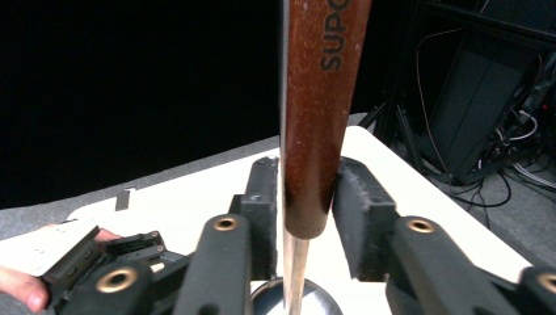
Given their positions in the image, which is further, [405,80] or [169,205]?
[405,80]

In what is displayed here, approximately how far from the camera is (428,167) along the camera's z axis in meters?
1.38

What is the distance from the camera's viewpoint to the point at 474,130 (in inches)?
45.11

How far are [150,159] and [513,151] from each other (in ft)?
5.25

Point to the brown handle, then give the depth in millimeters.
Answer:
[317, 118], 74 millimeters

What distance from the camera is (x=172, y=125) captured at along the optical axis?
3.224 feet

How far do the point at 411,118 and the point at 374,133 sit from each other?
0.602 ft

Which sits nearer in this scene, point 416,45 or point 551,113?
point 416,45

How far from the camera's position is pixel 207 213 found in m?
0.47

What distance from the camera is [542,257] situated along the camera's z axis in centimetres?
108.1

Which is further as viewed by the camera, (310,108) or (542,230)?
(542,230)

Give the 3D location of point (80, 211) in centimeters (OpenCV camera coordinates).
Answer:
(-33.0, 9.2, 47.5)

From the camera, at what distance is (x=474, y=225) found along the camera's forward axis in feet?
1.43

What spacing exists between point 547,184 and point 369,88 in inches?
37.41

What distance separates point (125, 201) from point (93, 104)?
0.49 metres

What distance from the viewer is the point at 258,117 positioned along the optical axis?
1.15 meters

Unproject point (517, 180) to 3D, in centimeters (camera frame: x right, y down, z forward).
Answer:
(117.2, 11.4, 138.2)

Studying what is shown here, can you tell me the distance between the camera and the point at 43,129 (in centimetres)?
79.7
